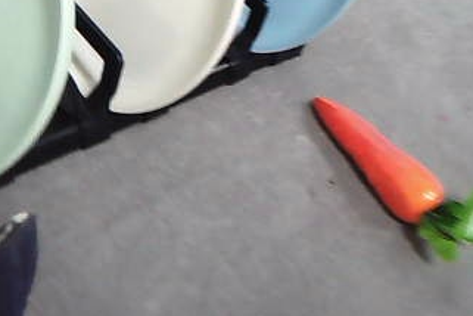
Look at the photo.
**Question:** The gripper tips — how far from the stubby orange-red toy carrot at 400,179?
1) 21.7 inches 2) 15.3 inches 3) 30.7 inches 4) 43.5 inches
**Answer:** 2) 15.3 inches

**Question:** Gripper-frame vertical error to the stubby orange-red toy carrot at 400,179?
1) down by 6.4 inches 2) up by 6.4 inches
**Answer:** 1) down by 6.4 inches

